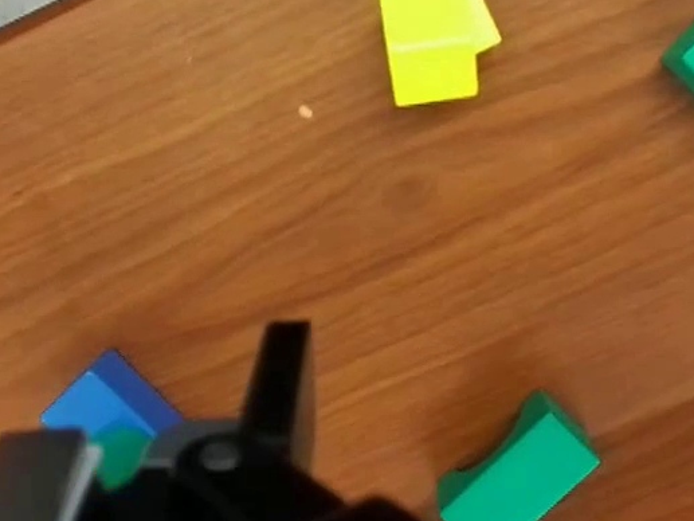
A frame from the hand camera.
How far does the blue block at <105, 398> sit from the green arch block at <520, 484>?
Best guess: 16 cm.
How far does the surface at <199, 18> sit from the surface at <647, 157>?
Best guess: 18 cm.
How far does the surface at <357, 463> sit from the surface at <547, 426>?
Best guess: 8 cm.
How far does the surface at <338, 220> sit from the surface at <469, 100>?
Best guess: 7 cm.
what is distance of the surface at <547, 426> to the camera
The camera is 37 cm from the surface at <547, 426>.
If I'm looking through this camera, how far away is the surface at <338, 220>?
Maybe 39 cm.
